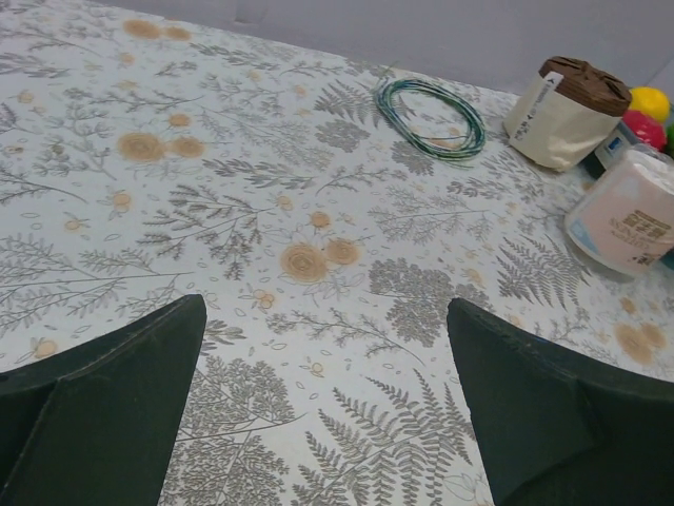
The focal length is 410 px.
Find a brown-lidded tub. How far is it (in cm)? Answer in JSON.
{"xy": [563, 111], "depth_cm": 53.3}
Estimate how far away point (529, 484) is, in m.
0.089
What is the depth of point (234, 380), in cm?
28.0
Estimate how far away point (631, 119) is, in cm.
60.3
